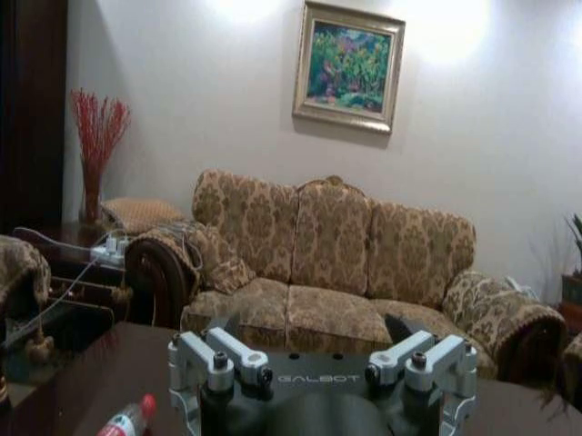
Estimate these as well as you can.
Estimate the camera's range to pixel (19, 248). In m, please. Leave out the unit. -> 1.1
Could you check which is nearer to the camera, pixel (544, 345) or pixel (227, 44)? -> pixel (544, 345)
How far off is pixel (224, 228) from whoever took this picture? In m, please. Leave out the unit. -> 2.1
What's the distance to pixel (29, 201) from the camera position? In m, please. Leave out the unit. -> 2.2
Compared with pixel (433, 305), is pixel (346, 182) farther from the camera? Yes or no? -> yes
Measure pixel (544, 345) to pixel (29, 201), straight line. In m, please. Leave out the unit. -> 3.4
